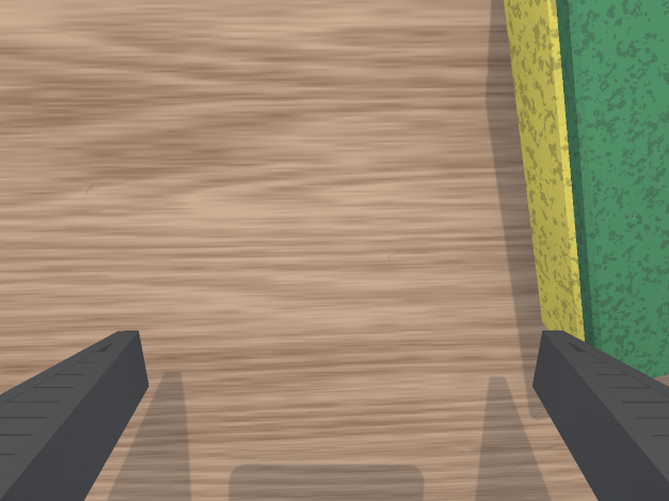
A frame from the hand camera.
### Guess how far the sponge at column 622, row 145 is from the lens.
3.2 inches

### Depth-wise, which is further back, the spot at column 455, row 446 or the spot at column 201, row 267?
the spot at column 455, row 446

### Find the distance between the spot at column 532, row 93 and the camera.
3.7 inches

